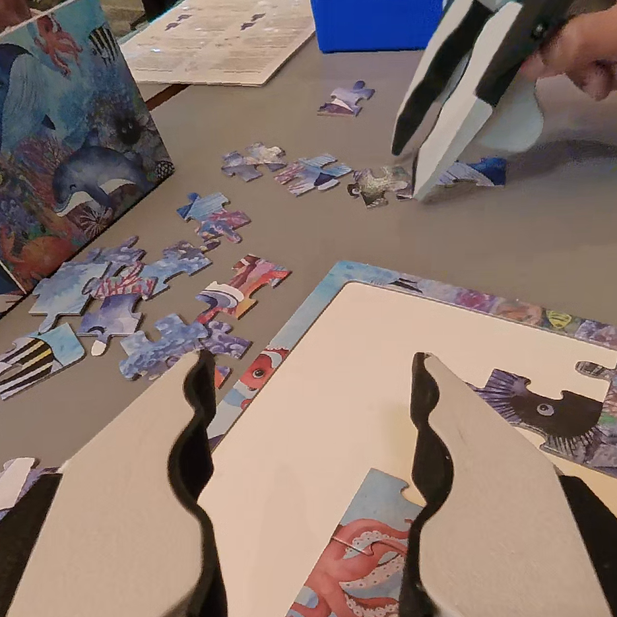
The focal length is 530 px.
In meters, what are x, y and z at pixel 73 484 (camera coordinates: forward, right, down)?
(0.087, -0.040, 0.031)

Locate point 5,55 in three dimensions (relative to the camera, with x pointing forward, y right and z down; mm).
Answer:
(327, -164, -130)

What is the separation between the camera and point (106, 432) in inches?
4.01

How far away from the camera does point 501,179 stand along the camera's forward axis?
1.184 ft

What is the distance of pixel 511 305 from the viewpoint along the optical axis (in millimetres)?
272

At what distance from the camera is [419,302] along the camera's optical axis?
0.928ft

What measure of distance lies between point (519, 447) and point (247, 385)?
6.82 inches

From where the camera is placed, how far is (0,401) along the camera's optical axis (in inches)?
10.64

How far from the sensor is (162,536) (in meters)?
0.08

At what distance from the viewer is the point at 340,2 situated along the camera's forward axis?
0.53 metres

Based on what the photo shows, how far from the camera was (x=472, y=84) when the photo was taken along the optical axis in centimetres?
30.5

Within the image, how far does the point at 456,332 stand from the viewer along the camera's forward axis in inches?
10.34

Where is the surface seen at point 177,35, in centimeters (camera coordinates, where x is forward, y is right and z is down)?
(66.0, -14.3, -28.5)
